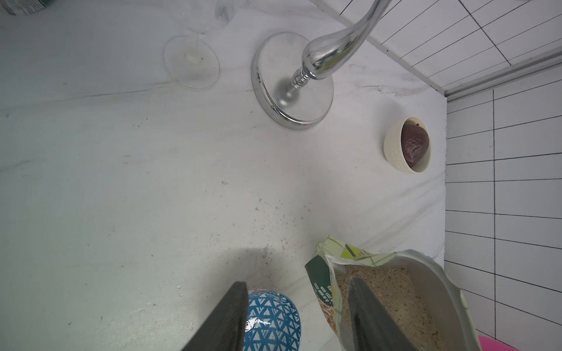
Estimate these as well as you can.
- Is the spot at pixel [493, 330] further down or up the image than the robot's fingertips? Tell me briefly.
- In the image, the spot at pixel [493, 330] appears further down.
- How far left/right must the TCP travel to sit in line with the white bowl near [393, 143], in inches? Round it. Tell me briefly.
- About 8 inches right, I think.
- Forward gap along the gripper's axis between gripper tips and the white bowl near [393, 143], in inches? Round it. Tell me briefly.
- 12 inches or so.
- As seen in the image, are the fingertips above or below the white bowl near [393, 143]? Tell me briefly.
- In the image, the fingertips are below the white bowl near [393, 143].
